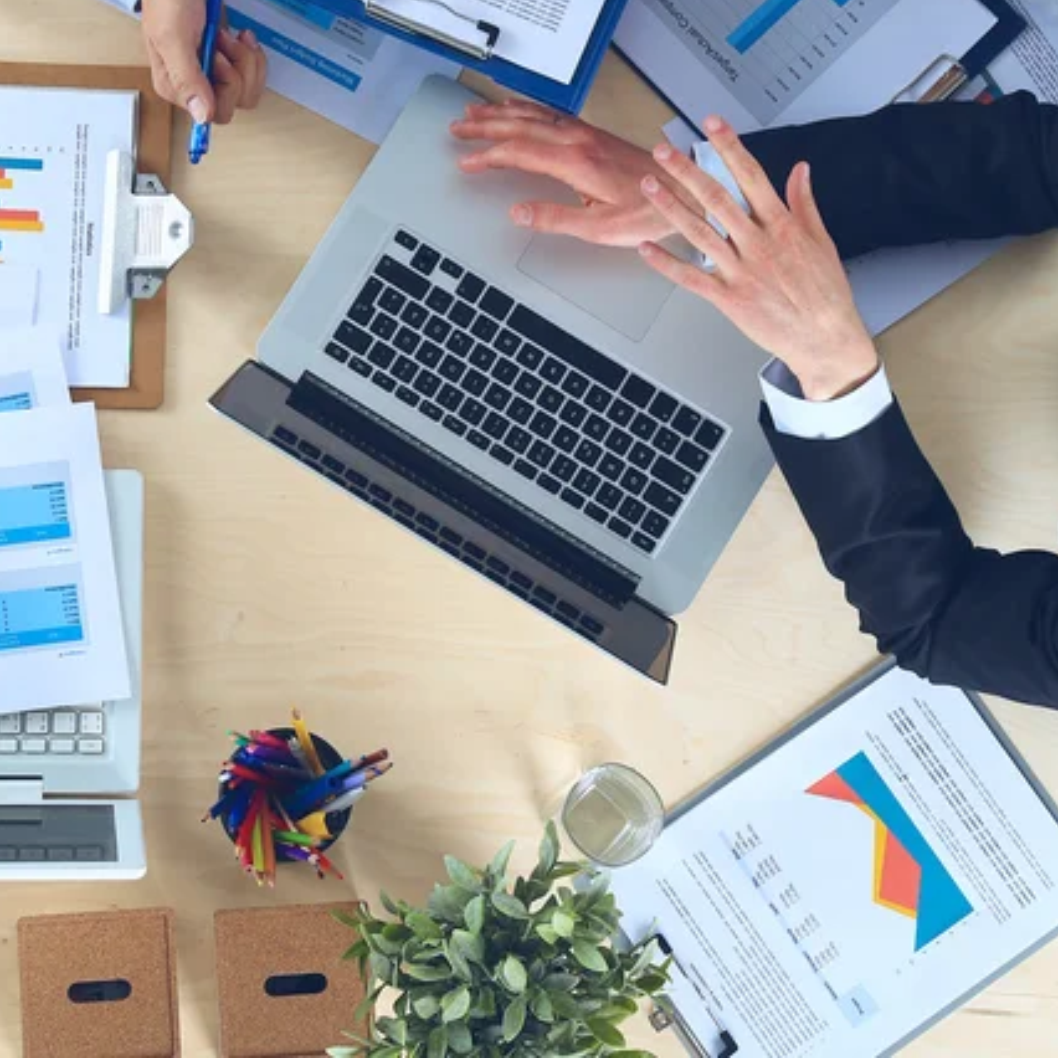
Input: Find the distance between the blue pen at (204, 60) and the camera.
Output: 1.64 m
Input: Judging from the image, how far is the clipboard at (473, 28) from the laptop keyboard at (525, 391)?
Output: 0.26 m
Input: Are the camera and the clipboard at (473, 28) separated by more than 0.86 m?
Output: yes
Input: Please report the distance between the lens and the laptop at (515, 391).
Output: 1.65 m
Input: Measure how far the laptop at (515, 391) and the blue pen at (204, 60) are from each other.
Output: 0.32 m
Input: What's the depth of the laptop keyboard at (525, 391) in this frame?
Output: 1.65 m
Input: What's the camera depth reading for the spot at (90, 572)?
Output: 1.63 m
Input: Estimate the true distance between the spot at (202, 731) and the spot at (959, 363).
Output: 0.61 m
